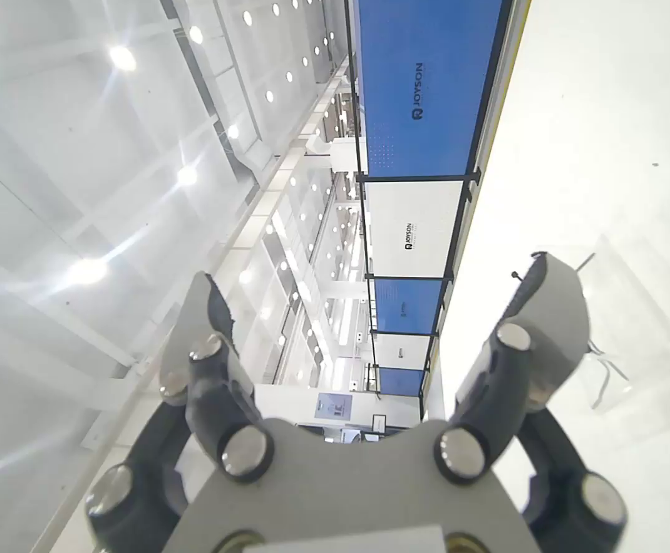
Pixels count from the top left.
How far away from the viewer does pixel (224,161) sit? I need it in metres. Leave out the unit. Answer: 4.346
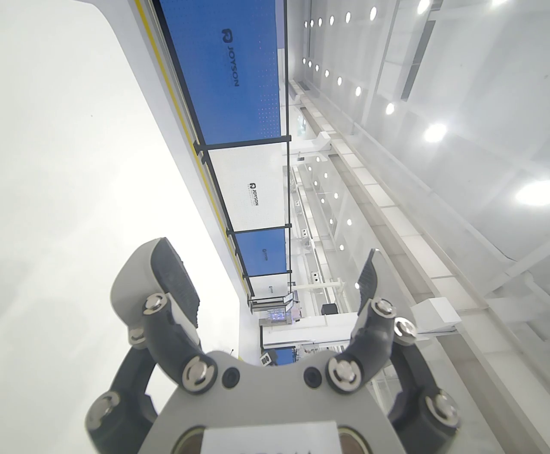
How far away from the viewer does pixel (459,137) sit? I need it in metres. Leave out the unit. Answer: 2.702
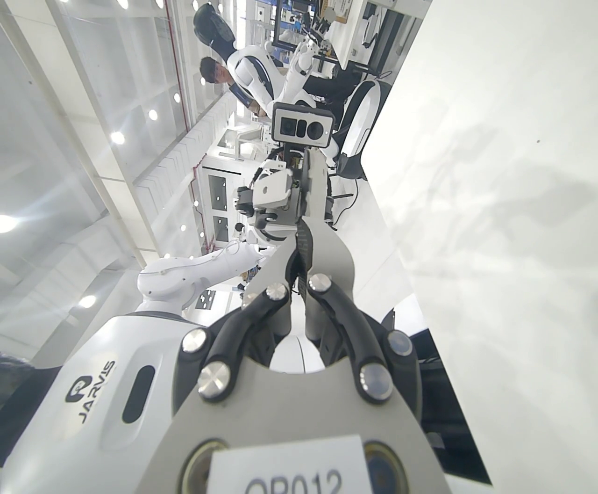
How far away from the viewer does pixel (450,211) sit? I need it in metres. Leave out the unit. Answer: 0.250
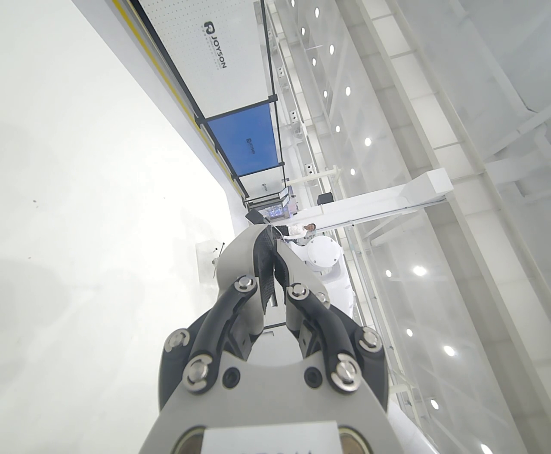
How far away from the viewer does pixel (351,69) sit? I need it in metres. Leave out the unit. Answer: 3.997
